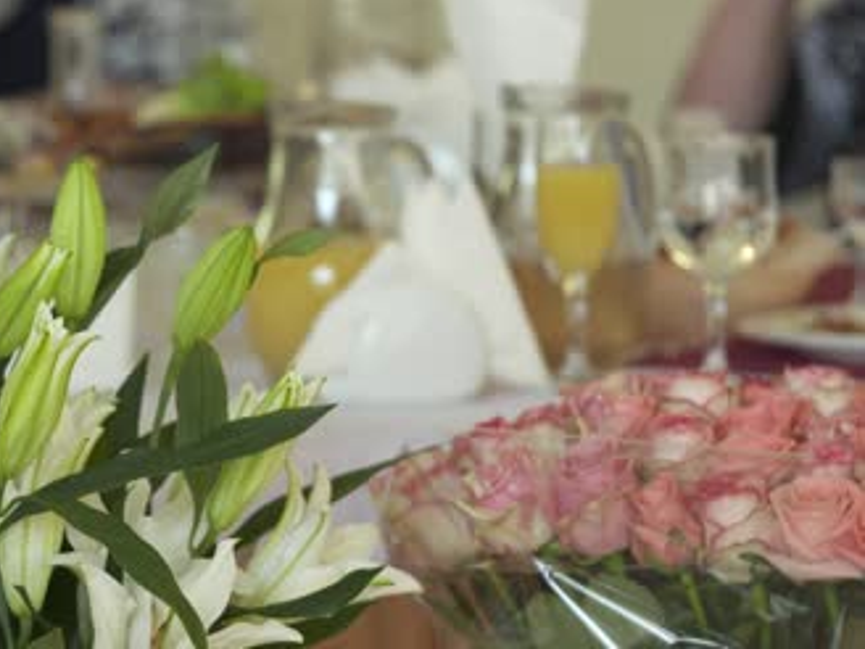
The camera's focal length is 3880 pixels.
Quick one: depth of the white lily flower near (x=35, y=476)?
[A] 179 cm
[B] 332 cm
A
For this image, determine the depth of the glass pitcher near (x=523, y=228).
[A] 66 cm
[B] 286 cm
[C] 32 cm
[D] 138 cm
B
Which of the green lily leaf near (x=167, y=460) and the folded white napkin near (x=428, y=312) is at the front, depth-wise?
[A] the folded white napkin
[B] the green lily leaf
B
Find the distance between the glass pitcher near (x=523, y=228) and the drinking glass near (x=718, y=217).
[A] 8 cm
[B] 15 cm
B
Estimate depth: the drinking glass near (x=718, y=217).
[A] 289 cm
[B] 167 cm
A
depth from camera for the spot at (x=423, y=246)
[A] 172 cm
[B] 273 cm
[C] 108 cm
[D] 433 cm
B
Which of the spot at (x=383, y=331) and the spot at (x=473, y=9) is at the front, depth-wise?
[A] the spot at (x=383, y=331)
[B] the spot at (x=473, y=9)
A
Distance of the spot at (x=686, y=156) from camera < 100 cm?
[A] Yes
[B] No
B
